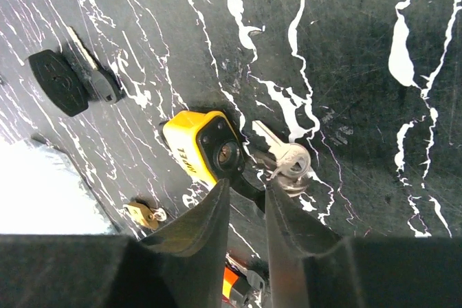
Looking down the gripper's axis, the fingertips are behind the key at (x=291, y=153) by 0.020 metres.
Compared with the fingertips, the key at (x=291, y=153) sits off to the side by 0.025 metres to the right.
